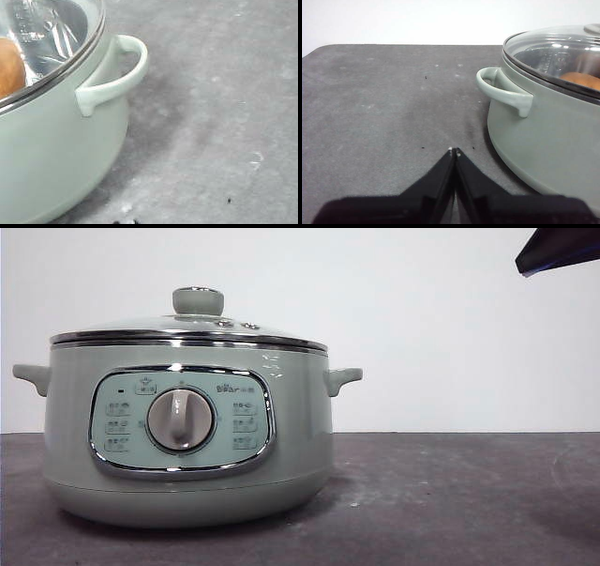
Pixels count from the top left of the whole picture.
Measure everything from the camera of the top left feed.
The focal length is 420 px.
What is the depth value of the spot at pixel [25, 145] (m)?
0.273 m
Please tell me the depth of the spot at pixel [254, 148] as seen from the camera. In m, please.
0.394 m
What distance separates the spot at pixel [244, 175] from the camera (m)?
0.371 m
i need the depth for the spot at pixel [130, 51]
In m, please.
0.326 m
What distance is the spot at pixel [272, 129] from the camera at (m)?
0.410 m
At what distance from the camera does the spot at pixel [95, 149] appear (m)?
0.326 m
